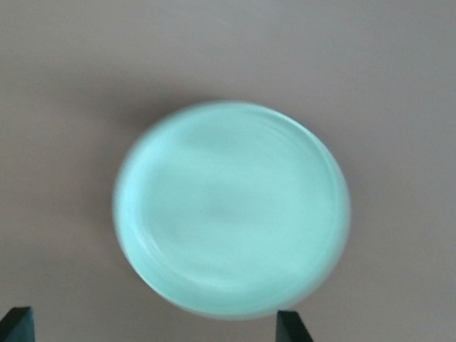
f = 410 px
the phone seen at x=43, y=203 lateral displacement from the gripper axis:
no phone visible
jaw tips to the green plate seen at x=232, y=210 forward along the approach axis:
209 mm
